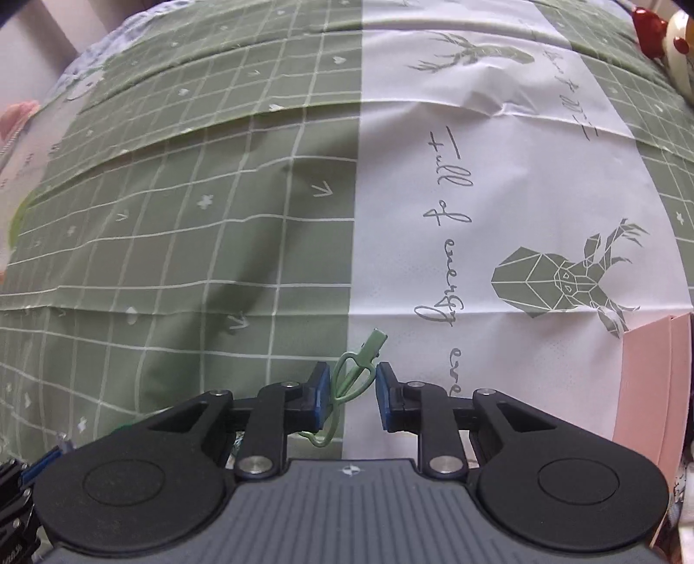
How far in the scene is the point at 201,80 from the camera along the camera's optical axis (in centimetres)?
31.0

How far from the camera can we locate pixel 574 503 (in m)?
0.039

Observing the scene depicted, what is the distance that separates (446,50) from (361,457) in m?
0.400

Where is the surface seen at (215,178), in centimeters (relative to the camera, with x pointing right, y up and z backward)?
(-11.5, 9.7, -24.3)

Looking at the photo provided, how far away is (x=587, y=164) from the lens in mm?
214

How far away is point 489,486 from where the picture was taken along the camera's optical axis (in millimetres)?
48

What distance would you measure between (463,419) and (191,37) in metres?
0.633

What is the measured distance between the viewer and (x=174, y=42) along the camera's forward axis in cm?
37.9

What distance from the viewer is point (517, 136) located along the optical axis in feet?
0.752

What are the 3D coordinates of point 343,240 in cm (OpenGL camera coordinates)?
(-0.6, 3.6, -21.6)

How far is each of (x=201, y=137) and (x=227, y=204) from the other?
10.6 centimetres

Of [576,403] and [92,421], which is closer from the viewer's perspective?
[576,403]

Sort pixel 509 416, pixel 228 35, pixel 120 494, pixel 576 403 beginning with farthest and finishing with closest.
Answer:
pixel 228 35
pixel 576 403
pixel 509 416
pixel 120 494

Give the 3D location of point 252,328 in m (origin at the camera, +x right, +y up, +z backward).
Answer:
(-0.065, -0.023, -0.203)

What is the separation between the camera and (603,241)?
19.1 cm

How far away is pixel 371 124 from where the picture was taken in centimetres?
23.6

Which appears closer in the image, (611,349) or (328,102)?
(611,349)

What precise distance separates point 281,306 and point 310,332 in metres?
0.027

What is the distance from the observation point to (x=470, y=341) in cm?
18.4

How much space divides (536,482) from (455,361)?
0.137m

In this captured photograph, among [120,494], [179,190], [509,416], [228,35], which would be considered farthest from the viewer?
[228,35]

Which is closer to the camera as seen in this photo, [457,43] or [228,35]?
[457,43]

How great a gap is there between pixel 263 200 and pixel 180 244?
0.076 metres
